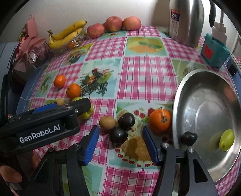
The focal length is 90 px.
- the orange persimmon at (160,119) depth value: 11.7 cm.
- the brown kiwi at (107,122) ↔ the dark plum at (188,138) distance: 13.1 cm.
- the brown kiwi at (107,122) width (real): 2.5 cm.
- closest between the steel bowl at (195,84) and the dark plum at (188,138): The dark plum.
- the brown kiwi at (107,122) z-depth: 14.1 cm.
